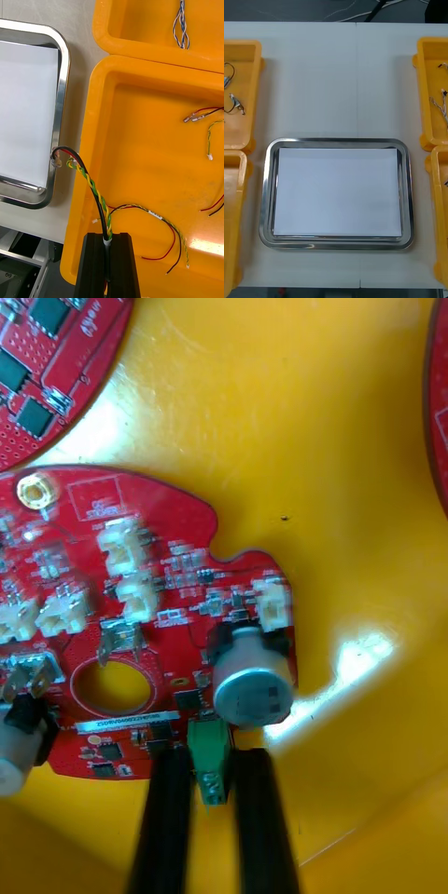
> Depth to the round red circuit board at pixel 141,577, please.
0.076 m
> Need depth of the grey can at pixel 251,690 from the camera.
0.077 m
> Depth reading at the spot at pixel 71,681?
0.094 m
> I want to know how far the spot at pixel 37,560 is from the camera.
0.075 m
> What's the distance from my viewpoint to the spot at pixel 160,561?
0.076 m
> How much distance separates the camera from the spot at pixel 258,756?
0.093 m
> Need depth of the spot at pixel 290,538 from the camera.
0.086 m
